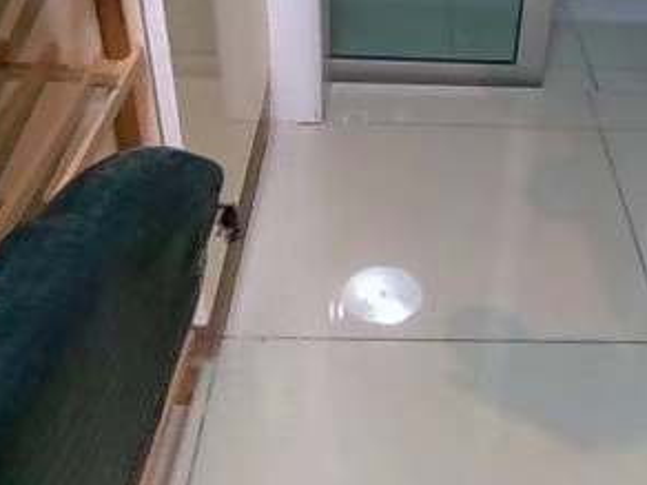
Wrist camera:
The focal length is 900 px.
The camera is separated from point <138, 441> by 8.7 cm.
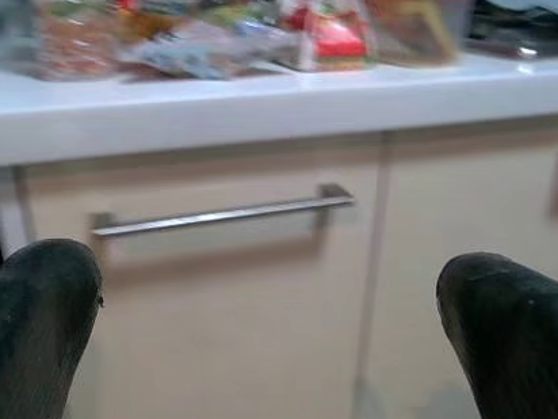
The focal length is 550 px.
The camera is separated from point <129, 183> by 39.6 cm.
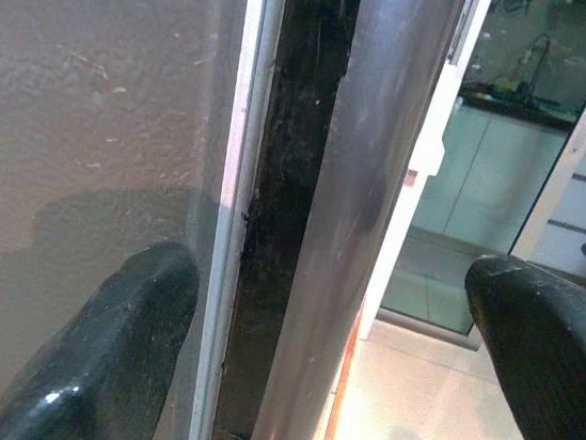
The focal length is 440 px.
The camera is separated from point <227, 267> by 11.0 cm.
